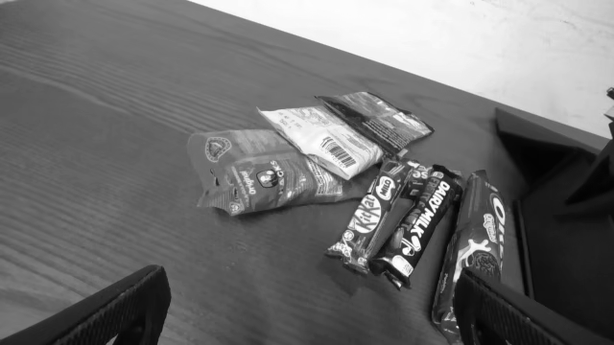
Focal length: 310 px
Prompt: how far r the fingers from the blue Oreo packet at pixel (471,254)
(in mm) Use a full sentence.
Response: The Euclidean distance from the gripper fingertips to the blue Oreo packet at pixel (471,254) is 201 millimetres.

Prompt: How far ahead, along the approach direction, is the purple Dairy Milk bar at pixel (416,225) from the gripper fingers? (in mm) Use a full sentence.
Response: The approach depth from the fingertips to the purple Dairy Milk bar at pixel (416,225) is about 154 millimetres.

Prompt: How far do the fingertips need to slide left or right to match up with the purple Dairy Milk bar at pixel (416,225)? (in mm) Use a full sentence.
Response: The left/right gap between the gripper fingers and the purple Dairy Milk bar at pixel (416,225) measures 95 millimetres right.

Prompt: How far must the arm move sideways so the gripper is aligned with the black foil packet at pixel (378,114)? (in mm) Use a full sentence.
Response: I need to move sideways to line up with the black foil packet at pixel (378,114), and the move is 90 millimetres right.

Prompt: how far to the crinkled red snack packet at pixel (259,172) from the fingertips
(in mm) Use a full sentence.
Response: The crinkled red snack packet at pixel (259,172) lies roughly 170 millimetres from the fingertips.

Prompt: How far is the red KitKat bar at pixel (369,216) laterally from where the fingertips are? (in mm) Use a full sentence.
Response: In the left-right direction, the red KitKat bar at pixel (369,216) is displaced from the claw by 53 millimetres right.

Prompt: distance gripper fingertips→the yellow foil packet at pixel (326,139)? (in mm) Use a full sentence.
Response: From the fingertips, the distance to the yellow foil packet at pixel (326,139) comes to 204 millimetres.

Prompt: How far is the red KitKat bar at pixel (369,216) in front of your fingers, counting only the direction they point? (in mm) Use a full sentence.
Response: The fingertips would draw even with the red KitKat bar at pixel (369,216) after a forward move of 157 millimetres.

